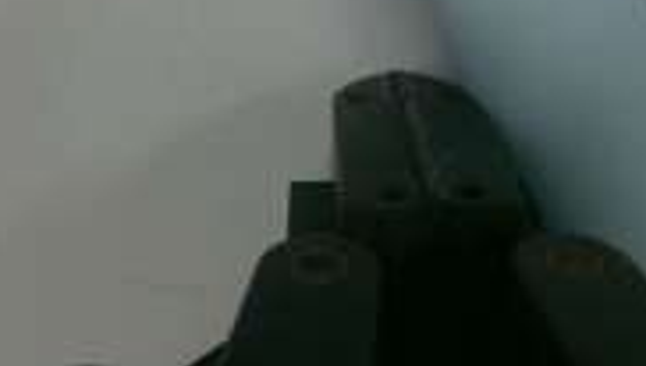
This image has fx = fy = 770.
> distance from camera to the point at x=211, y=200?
The point at x=211, y=200 lies at roughly 0.119m from the camera.
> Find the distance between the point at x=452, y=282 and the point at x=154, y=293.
The point at x=452, y=282 and the point at x=154, y=293 are 0.057m apart.
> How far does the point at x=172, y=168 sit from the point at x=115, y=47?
A straight line from the point at x=115, y=47 to the point at x=172, y=168 would be 0.021m long.
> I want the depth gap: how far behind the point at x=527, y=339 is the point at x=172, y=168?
The camera's distance to the point at x=172, y=168 is greater than its distance to the point at x=527, y=339 by 0.049m.
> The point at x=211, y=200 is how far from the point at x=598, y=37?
The point at x=598, y=37 and the point at x=211, y=200 are 0.062m apart.
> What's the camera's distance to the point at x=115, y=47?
From the viewpoint of this photo, the point at x=115, y=47 is 0.118m away.
